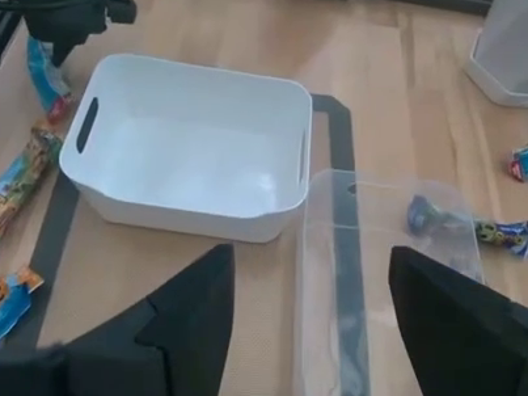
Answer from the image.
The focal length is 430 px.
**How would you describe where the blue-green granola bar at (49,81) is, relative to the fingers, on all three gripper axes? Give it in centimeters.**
Left: 23.6 centimeters / up: 2.2 centimeters / forward: 35.2 centimeters.

